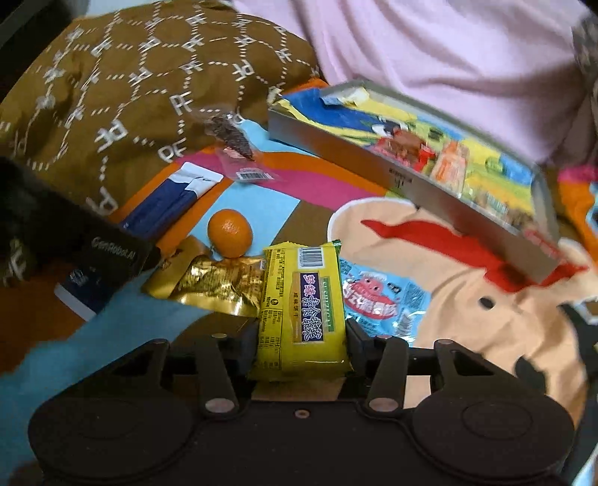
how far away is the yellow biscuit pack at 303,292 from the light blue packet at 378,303 7.0 cm.
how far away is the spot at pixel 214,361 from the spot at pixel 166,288 11.3 cm.
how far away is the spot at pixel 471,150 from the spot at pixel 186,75 42.3 cm.
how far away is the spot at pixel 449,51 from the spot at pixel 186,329 56.3 cm.
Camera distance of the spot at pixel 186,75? 26.8 cm.
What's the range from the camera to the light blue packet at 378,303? 19.5 cm.
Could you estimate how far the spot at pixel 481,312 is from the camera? 18.2 cm.
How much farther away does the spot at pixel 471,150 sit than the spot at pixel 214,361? 28.4 cm.
